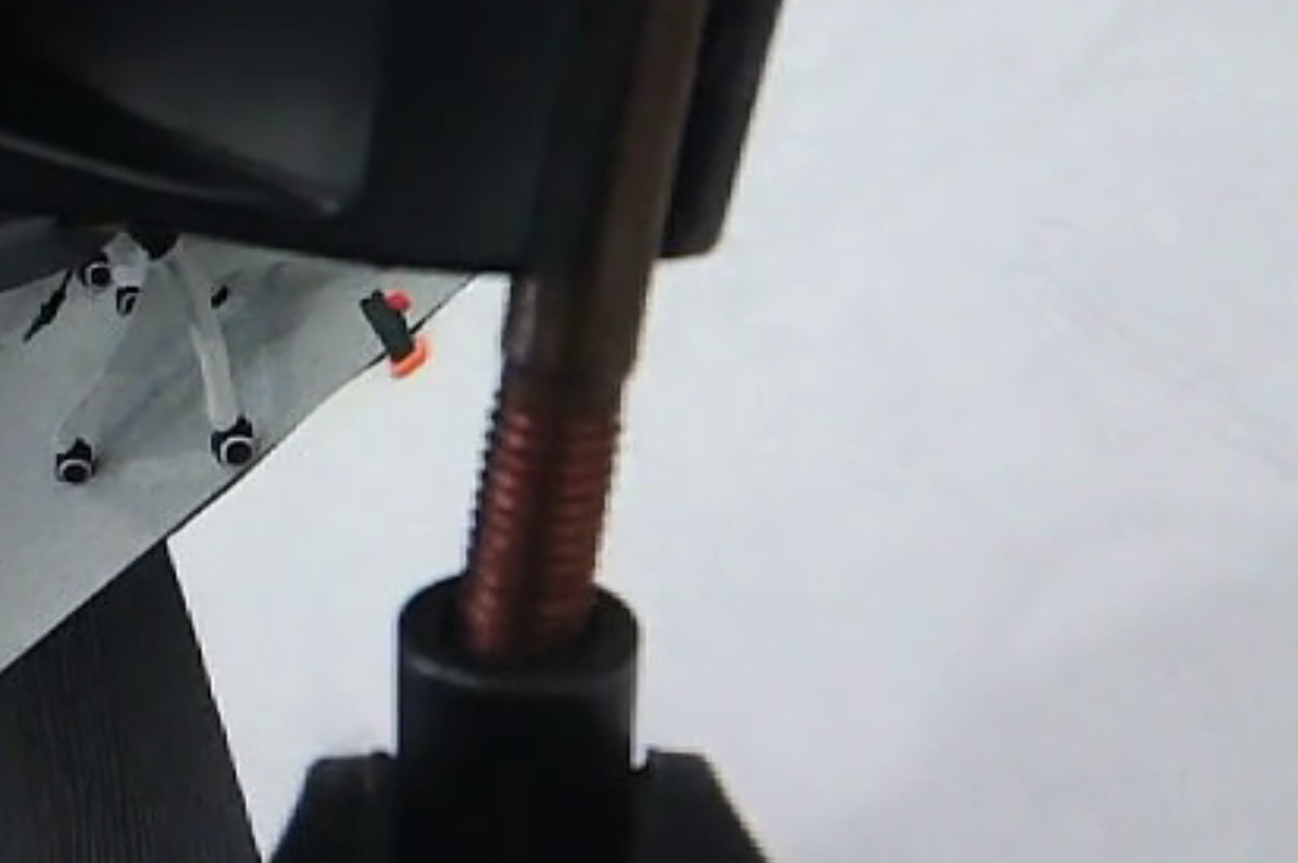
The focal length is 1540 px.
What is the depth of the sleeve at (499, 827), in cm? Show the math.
Physical span ≈ 1.6 cm
Edges: (398, 823), (631, 834)
Span in the image = √((631 − 398)² + (834 − 823)²) = 233 px
Depth = focal length × physical span / span in the image = 1540 × 1.6 / 233 = 10.6 cm
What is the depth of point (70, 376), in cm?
254.4
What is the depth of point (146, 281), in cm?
259.5
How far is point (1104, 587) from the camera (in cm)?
39.0
